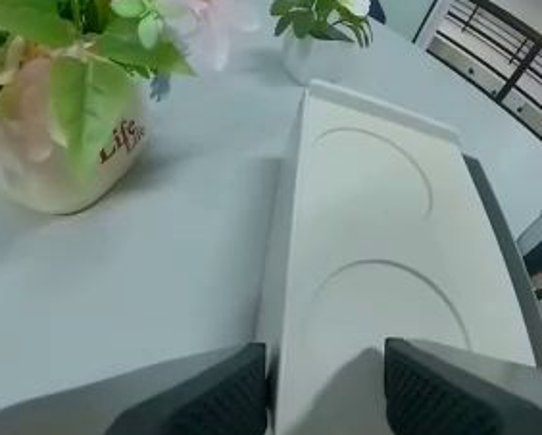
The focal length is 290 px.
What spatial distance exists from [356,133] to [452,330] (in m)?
0.133

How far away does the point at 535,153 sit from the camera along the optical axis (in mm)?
429

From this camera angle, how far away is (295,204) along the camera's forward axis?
13.1 cm

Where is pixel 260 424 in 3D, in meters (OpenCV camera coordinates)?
(-0.007, 0.080, 0.101)

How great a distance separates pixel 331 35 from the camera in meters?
0.302

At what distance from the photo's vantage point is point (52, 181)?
157 mm

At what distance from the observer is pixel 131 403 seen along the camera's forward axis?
2.50 inches

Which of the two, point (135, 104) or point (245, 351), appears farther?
point (135, 104)

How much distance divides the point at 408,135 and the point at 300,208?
0.123 meters

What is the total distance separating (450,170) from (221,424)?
0.677ft

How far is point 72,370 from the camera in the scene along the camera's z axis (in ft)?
0.452

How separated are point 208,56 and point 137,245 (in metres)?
0.125

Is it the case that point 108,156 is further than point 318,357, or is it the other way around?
point 108,156

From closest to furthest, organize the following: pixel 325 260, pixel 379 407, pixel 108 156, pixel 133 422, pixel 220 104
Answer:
pixel 133 422 < pixel 379 407 < pixel 325 260 < pixel 108 156 < pixel 220 104

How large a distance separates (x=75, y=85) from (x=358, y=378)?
14.9 centimetres

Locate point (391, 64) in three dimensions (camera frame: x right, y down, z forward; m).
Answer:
(0.220, -0.293, 0.476)

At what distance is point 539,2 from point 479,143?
409.4 centimetres

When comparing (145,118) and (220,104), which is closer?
(145,118)

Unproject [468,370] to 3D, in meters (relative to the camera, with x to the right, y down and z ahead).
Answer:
(0.048, 0.040, 0.059)

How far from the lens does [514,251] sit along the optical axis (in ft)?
0.484

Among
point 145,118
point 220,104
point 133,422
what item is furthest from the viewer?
point 220,104

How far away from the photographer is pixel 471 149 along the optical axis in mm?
356

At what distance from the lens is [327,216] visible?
13.8 centimetres
